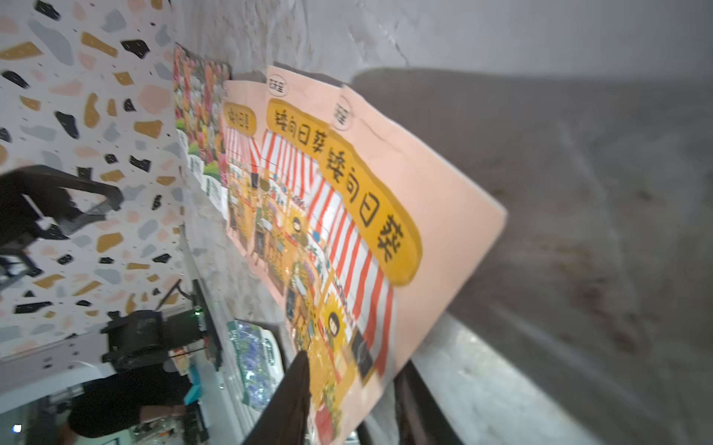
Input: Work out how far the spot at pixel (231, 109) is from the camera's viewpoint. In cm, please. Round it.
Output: 26 centimeters
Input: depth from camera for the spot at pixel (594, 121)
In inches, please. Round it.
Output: 3 inches
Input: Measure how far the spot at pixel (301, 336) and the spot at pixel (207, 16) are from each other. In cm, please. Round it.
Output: 36 centimeters
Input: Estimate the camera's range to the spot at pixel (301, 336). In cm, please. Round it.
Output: 18 centimeters
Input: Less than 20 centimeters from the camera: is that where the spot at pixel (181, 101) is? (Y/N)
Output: N
